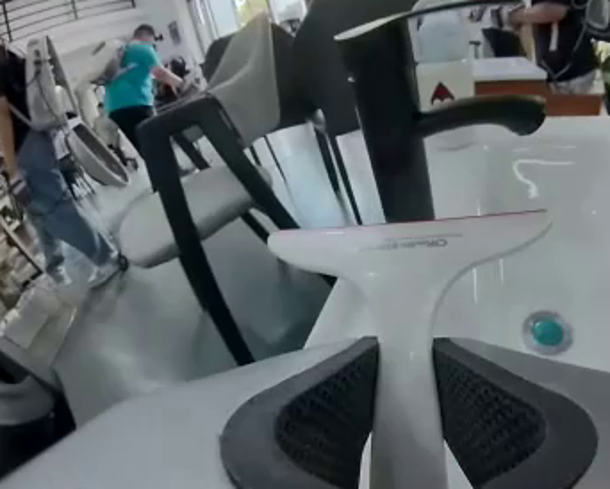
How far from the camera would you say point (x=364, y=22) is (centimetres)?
55.3

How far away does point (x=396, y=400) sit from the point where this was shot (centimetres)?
10.0

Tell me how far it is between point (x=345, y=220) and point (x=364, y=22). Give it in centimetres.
81.3

